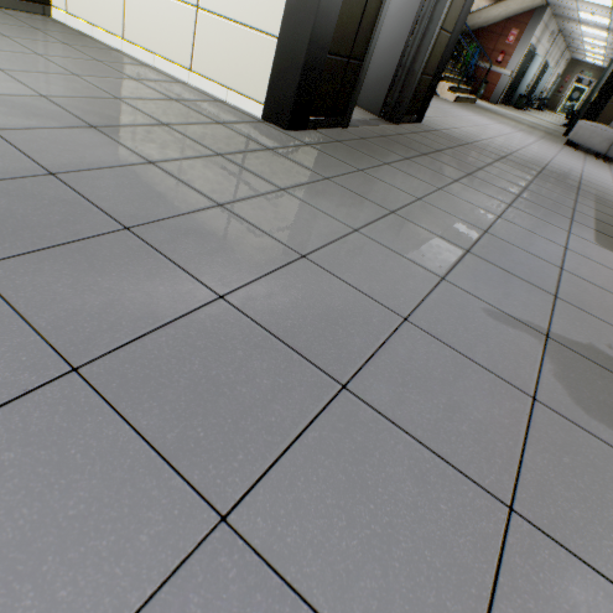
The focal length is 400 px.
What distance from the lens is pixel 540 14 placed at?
13.6 meters

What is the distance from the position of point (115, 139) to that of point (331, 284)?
1510 millimetres

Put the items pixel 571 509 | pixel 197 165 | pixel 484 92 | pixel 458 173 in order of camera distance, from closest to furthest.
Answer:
pixel 571 509
pixel 197 165
pixel 458 173
pixel 484 92

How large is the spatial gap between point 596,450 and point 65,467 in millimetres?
1466

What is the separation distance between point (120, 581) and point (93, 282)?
823 mm

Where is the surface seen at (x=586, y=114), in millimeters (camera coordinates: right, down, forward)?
(6588, -4538, 9381)

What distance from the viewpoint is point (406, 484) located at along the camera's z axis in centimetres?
97

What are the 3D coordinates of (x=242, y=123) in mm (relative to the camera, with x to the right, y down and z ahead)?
(-516, -1463, 3095)

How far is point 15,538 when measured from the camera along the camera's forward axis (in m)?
0.67

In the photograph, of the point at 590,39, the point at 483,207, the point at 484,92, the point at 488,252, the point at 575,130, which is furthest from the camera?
the point at 590,39

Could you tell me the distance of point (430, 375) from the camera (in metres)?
1.32

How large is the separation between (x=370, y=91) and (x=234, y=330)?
16.3 feet

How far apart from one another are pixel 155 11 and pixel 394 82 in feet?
9.36

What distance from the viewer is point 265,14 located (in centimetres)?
303

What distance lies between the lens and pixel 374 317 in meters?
1.49

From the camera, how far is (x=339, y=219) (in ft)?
6.97

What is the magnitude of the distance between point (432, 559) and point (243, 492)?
0.42m

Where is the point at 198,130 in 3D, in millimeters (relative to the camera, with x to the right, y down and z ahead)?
(-736, -1200, 2641)

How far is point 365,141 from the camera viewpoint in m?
3.82

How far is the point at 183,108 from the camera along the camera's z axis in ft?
9.72

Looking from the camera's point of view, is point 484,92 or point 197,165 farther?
point 484,92

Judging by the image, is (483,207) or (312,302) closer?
(312,302)

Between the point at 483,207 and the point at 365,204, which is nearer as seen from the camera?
the point at 365,204
